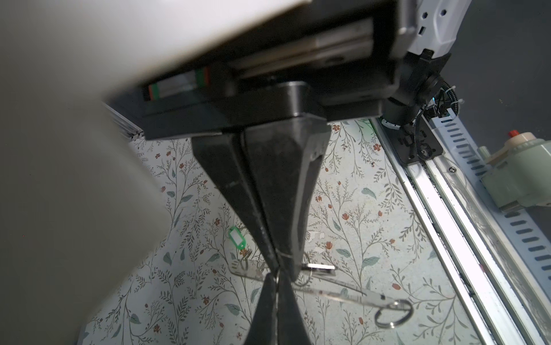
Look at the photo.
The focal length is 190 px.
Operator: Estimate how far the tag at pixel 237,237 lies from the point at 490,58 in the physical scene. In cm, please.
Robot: Roughly 60.6 cm.
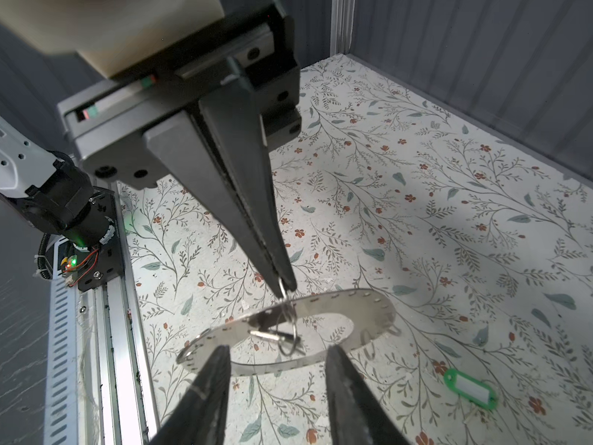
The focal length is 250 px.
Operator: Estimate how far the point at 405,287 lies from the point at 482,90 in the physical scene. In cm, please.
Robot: Roughly 45.1 cm.
